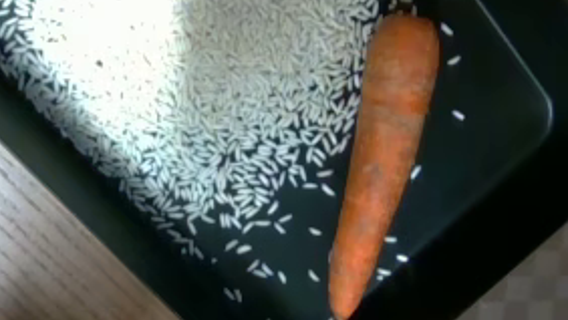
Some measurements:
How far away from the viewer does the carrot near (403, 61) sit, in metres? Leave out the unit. 0.249
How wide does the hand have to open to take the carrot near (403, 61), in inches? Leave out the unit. 0.9
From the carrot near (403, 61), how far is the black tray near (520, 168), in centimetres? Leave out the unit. 8.8
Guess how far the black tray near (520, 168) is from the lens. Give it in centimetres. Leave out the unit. 29.2
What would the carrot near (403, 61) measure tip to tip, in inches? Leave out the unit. 5.0
